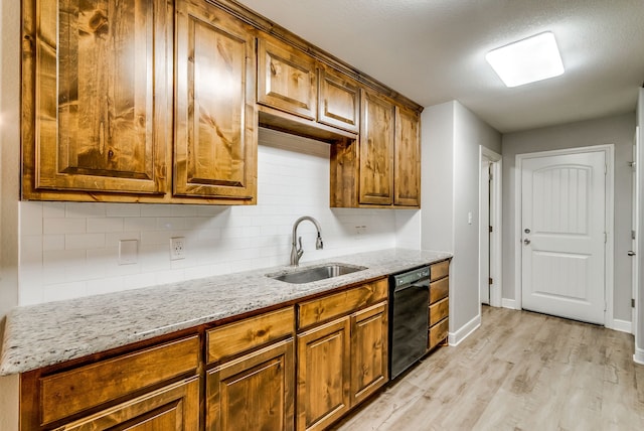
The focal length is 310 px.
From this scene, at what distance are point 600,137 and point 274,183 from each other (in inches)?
150

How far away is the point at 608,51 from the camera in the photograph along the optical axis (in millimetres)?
2082

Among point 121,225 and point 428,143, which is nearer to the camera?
point 121,225

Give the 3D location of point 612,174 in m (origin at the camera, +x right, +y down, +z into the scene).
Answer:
(3.25, -0.46, 3.47)

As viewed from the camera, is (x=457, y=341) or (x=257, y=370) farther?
(x=457, y=341)

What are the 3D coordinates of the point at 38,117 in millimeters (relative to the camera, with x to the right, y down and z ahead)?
(-998, -346, 1095)

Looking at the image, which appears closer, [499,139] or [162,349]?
[162,349]

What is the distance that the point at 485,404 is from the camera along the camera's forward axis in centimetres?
216

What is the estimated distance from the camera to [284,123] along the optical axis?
2076 millimetres

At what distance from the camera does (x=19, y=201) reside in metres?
1.30

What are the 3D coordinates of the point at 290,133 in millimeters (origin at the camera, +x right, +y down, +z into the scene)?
(-240, -621, 2352)

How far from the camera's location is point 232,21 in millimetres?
1649

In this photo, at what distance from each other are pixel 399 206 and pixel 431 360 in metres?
1.41

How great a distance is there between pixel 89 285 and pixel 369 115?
2218mm

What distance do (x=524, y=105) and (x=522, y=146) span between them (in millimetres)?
1151

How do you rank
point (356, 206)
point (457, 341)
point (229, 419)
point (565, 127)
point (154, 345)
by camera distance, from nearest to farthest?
point (154, 345), point (229, 419), point (356, 206), point (457, 341), point (565, 127)

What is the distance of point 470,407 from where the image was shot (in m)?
2.13

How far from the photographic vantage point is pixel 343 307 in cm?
187

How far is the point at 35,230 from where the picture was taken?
1334mm

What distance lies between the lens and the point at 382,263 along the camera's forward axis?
2.48 meters

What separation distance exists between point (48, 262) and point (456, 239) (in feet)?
10.1

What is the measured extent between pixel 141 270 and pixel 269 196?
934 mm

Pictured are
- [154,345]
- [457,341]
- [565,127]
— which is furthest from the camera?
[565,127]
